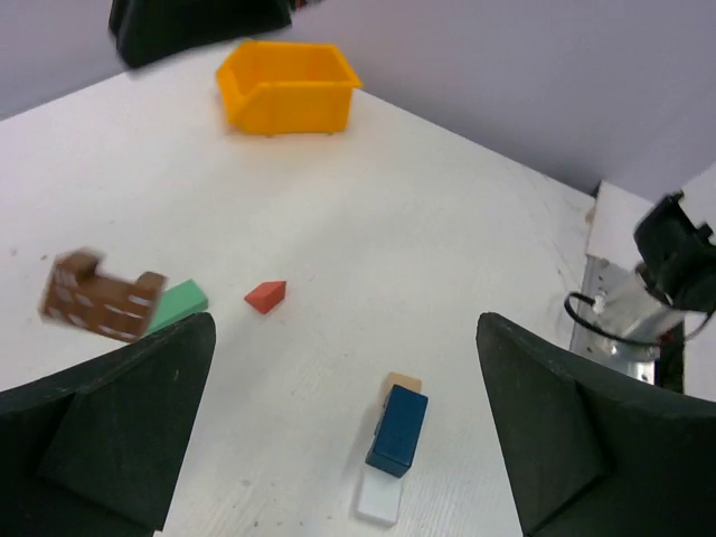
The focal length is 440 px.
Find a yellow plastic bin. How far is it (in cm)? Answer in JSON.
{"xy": [289, 84], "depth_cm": 55.5}
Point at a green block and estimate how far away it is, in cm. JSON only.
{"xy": [176, 304], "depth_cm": 39.2}
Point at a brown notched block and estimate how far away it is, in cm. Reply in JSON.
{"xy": [101, 298], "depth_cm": 22.5}
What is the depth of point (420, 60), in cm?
69.9
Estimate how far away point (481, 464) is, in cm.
36.8
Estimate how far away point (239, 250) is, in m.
0.472
